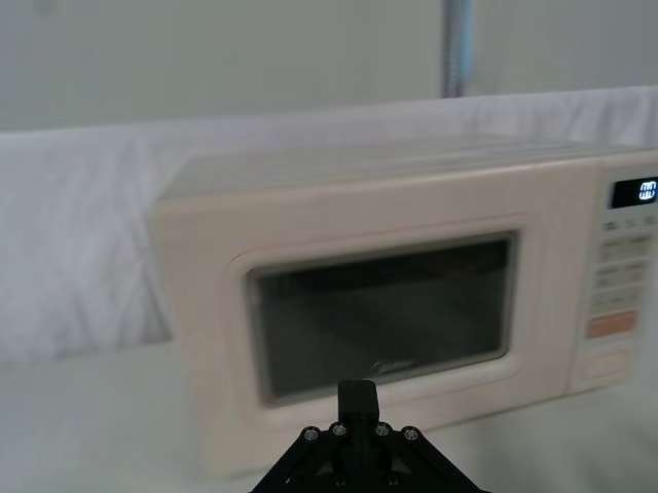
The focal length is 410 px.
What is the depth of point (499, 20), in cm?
89.5
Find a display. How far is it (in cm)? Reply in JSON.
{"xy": [629, 192], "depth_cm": 35.1}
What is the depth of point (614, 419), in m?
0.39
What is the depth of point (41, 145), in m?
0.55
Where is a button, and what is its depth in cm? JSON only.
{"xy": [622, 323], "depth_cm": 39.6}
